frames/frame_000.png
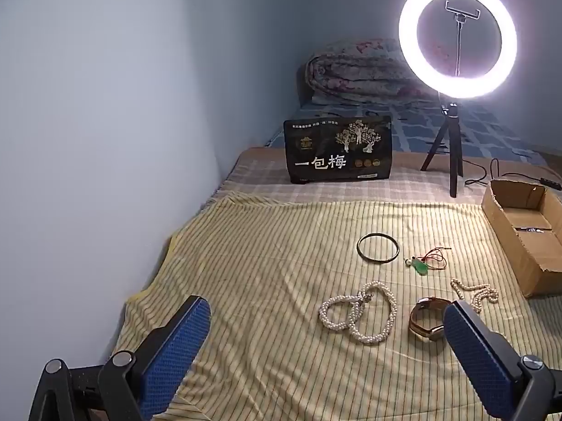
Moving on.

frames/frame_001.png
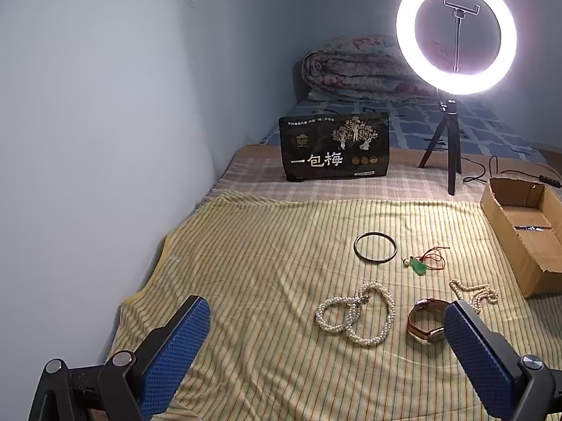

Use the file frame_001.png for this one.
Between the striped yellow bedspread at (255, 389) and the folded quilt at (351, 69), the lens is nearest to the striped yellow bedspread.
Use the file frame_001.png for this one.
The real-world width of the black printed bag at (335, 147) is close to 5.7 in.
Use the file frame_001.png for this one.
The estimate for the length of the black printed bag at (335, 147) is 9.3 in.
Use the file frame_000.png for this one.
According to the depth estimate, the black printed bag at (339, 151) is 23.9 in from the camera.
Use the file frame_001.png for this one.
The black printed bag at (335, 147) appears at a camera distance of 23.5 in.
